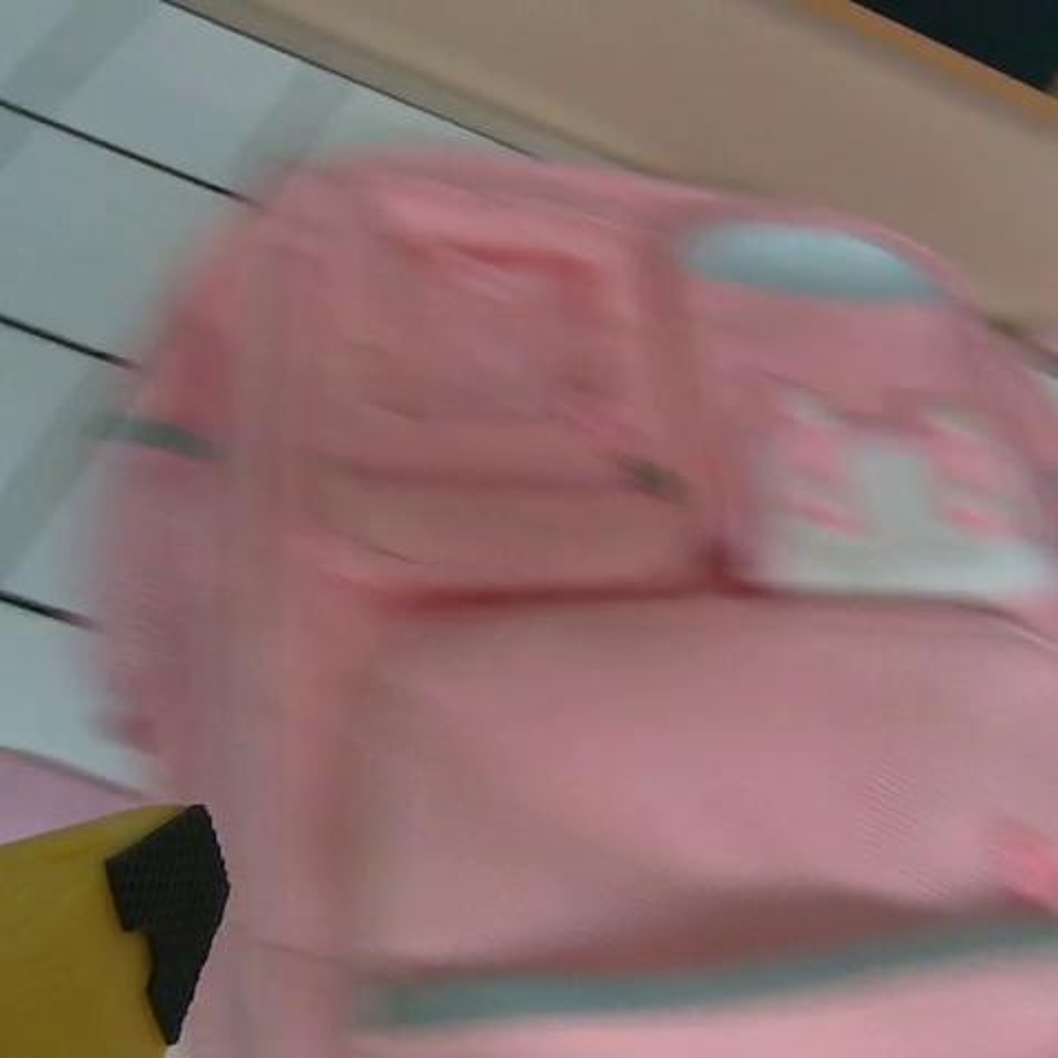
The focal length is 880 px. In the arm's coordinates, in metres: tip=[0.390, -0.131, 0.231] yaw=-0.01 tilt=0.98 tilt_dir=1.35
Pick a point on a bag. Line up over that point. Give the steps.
Bag: pixel (627, 607)
Going straight down, the gripper lands at: (480, 924)
Offset right in the picture ≈ 0.034 m
Offset up in the picture ≈ 0.082 m
Picture right, in the arm's axes = (cos(yaw), sin(yaw)) = (cos(-0.01), sin(-0.01)) = (1.000, -0.010)
Picture up, in the arm's axes = (-sin(yaw), cos(yaw)) = (0.010, 1.000)
Move = offset right × picture right + offset up × picture up = 0.034 × (1.000, -0.010) + 0.082 × (0.010, 1.000) = (0.035, 0.082) m
Target = tip + move = (0.390, -0.131) + (0.035, 0.082) = (0.425, -0.049) m
Distance to move = √(0.035² + 0.082²) = 0.089 m
Lined up to begin with (within 0.02 m)? 0.089 ≥ 0.02, so no
